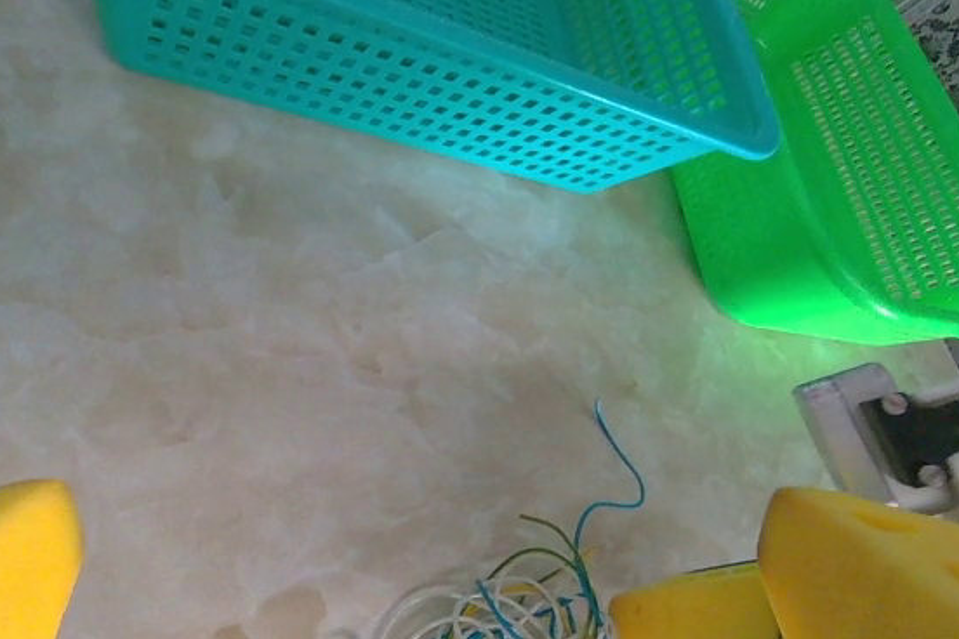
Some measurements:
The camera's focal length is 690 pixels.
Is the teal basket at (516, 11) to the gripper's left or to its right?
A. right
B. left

A

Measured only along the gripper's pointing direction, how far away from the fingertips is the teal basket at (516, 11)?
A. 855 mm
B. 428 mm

B

